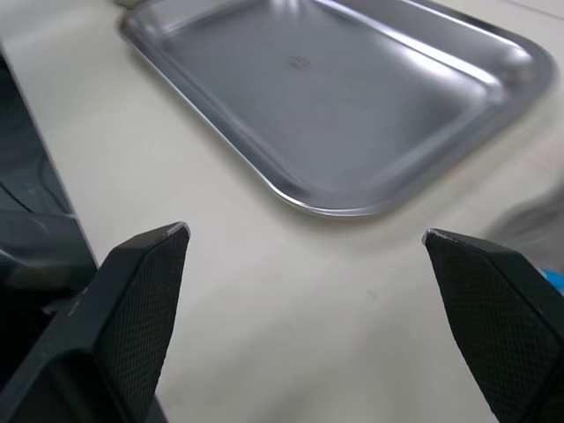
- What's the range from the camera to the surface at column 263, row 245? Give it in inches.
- 7.1 in.
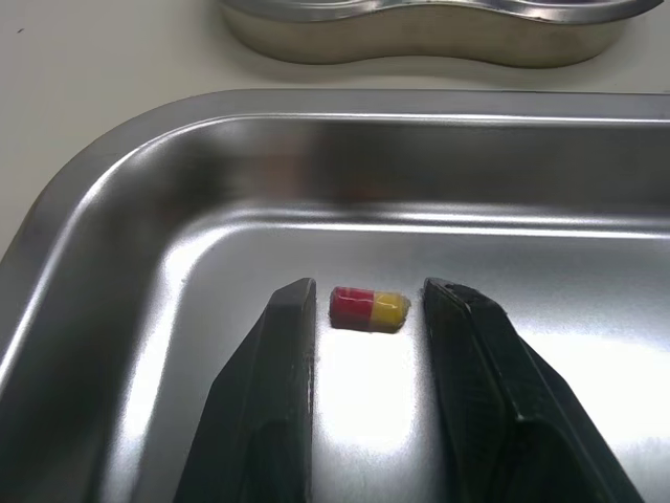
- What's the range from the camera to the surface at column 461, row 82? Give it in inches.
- 5.8 in.
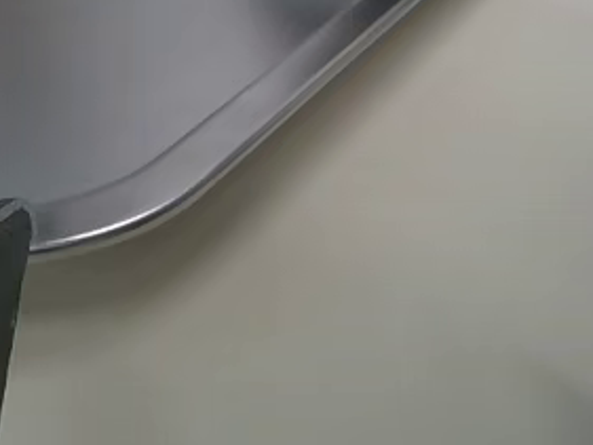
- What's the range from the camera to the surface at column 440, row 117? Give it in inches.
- 8.2 in.
